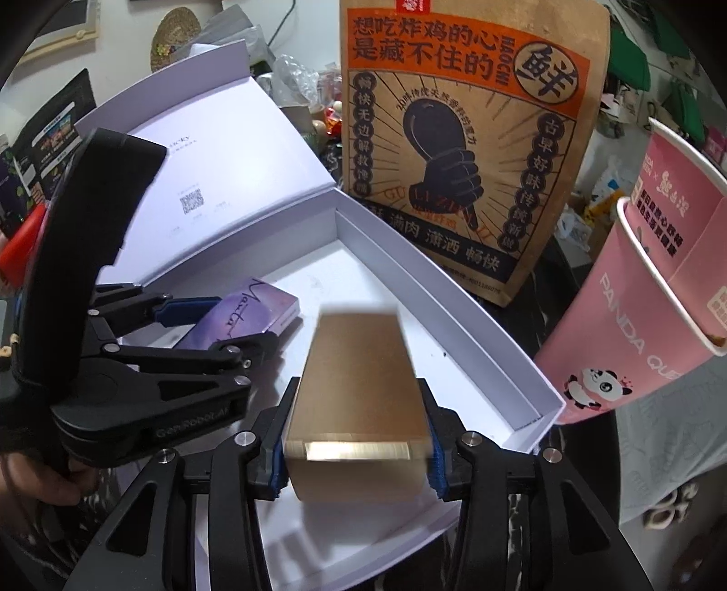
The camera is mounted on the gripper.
Question: Next: depth of pixel 277,325 minus depth of pixel 149,447.
Answer: Close to 11.1 centimeters.

Question: Looking at this photo, what's the depth of pixel 214,313?
Answer: 17.3 centimeters from the camera.

Question: how far between pixel 463,93 and pixel 321,384
Answer: Approximately 15.8 centimeters.

Question: Let me know the depth of pixel 463,93.
Answer: Estimated at 10.8 centimeters.

Question: Let me know the depth of pixel 321,384.
Answer: Depth: 9.7 centimeters.

Question: please estimate depth for pixel 286,403
Answer: It's roughly 9.5 centimeters from the lens.

Question: What's the depth to pixel 436,391?
Answer: Pixel 436,391 sits about 16.5 centimeters away.

